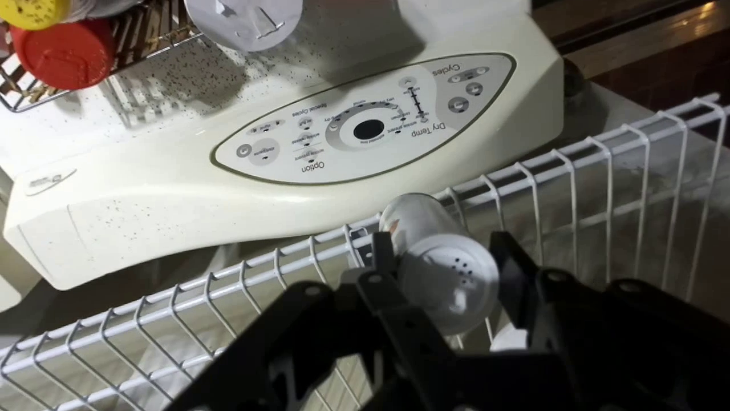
The 3D distance between the surface at (487,180) and the surface at (163,193) comes to 36.1 cm.
The 3D distance between the surface at (406,162) and the surface at (85,274) comes to 42.2 cm.
The 3D distance between the surface at (273,274) and the surface at (171,25) comes to 27.8 cm.
From the viewpoint of this photo, the surface at (487,180) is 27.6 cm away.
From where the picture was taken, the surface at (163,193) is about 46.7 cm away.
Of the two, the surface at (85,274) and the surface at (171,25), the farther is the surface at (85,274).
The depth of the surface at (273,274) is 27.2 cm.
The camera sees the surface at (406,162) at a depth of 42.9 cm.
